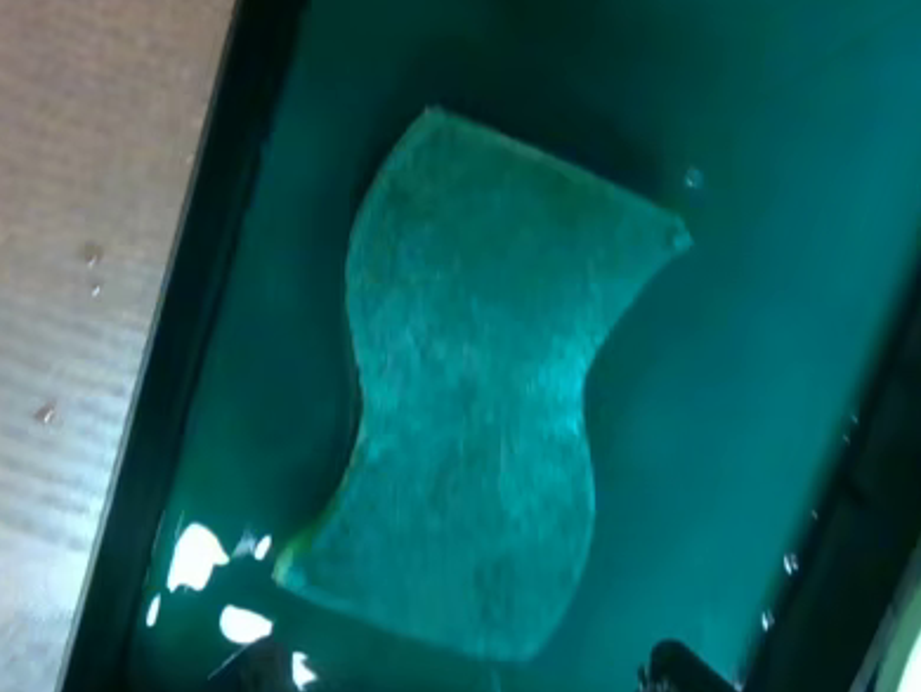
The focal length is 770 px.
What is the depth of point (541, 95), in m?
0.19
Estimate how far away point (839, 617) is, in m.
0.21
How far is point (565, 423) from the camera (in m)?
0.18
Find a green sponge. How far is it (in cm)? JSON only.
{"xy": [506, 251], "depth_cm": 16.6}
